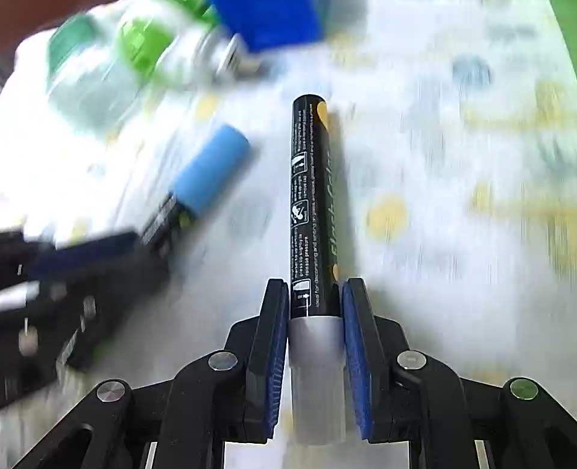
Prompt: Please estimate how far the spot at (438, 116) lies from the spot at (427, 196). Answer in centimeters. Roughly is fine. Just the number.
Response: 4

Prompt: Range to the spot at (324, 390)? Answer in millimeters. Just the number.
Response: 112

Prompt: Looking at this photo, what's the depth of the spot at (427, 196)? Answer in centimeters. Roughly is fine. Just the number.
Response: 13

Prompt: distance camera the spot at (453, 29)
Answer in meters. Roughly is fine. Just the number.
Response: 0.16

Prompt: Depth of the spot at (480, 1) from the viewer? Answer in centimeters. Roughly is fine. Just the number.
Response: 16

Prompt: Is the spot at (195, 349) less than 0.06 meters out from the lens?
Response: nope

